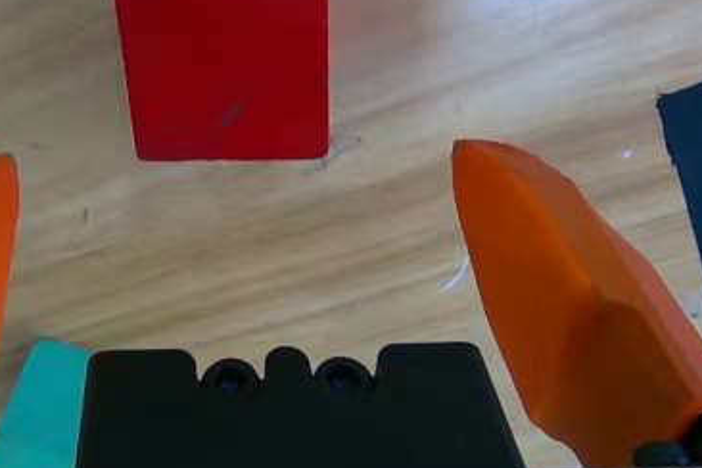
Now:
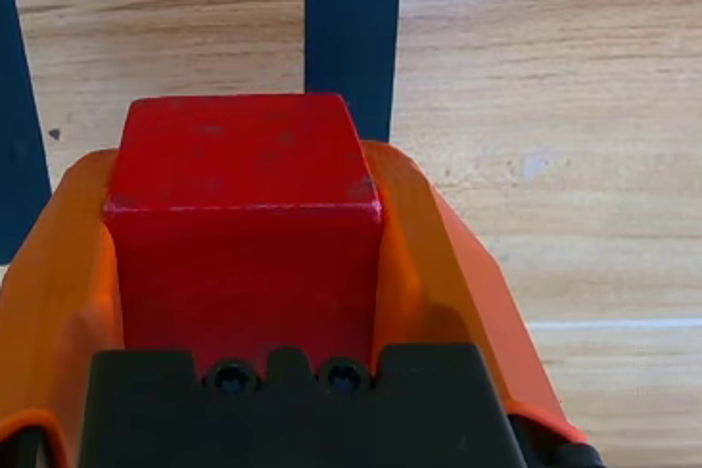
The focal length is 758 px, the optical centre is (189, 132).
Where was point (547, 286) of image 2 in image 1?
out of view
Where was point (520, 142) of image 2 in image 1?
out of view
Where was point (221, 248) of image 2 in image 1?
out of view
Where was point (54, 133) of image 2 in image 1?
out of view
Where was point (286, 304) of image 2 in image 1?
out of view
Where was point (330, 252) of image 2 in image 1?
out of view
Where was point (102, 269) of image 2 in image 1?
out of view
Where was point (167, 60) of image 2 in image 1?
out of view
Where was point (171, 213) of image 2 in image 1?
out of view
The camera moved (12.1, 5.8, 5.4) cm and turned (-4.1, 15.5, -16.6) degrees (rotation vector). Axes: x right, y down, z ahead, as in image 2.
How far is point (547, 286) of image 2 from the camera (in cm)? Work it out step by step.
Same point in image 1: out of view, so can't triangulate
Depth by eye ~ 19.6 cm
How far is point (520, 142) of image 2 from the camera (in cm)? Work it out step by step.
Same point in image 1: out of view, so can't triangulate
Depth by eye ~ 17.5 cm
